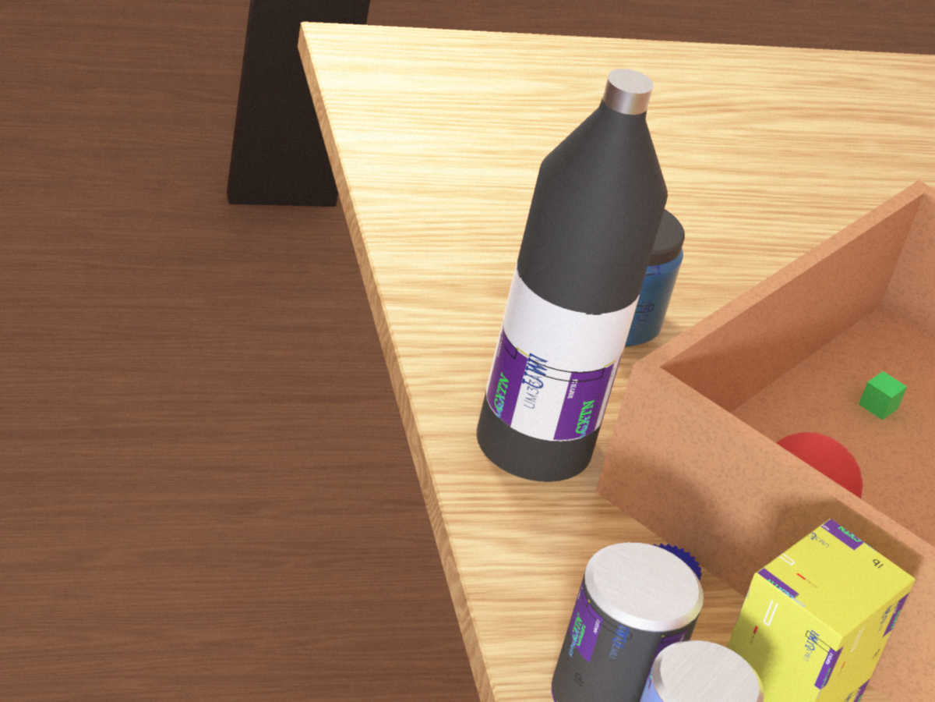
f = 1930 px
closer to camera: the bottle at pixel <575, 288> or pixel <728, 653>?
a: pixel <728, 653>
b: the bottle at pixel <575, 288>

a

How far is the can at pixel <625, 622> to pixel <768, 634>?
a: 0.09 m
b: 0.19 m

a

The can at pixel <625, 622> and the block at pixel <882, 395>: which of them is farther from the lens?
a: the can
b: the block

b

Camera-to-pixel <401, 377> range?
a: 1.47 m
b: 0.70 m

a

